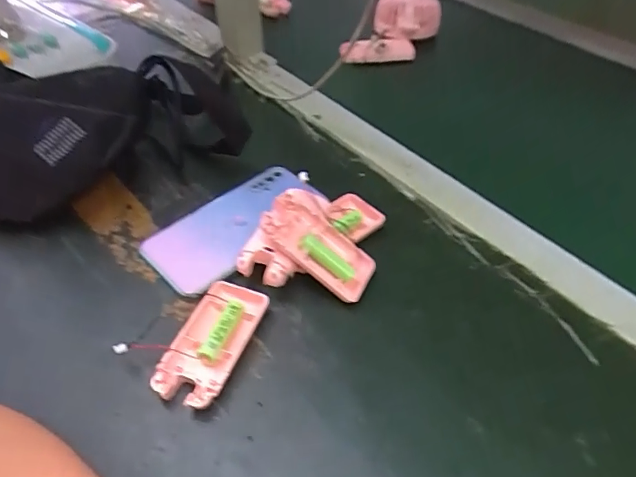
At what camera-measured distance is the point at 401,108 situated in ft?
2.722

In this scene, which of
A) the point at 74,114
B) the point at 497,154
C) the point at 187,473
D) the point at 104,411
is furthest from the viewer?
the point at 497,154

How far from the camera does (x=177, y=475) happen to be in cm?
28.8

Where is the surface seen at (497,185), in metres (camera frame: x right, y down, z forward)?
(0.295, -0.087, 0.783)

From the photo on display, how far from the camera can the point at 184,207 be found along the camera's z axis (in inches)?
17.43

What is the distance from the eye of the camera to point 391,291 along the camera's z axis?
380 mm

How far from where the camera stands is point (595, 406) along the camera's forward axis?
312mm

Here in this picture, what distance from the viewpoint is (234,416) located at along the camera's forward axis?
1.022 feet

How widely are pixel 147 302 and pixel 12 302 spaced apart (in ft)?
0.360

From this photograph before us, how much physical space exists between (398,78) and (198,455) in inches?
24.95

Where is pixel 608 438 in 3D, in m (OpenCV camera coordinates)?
(0.183, 0.126, 0.300)

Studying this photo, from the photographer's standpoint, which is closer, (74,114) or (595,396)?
(595,396)

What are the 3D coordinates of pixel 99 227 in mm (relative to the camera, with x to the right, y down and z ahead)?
(-202, -10, 439)

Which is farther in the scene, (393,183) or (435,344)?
(393,183)

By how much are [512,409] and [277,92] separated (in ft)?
1.595

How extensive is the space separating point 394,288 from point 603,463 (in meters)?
0.175

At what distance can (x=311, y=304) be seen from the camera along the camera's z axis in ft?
1.217

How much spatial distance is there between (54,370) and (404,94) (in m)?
0.662

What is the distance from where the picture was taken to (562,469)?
0.946ft

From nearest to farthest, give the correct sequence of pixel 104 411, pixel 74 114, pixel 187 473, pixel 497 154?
pixel 187 473
pixel 104 411
pixel 74 114
pixel 497 154

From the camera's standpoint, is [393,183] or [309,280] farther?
[393,183]

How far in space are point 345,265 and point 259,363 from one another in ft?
0.329

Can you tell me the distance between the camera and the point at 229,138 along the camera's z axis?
0.461 metres
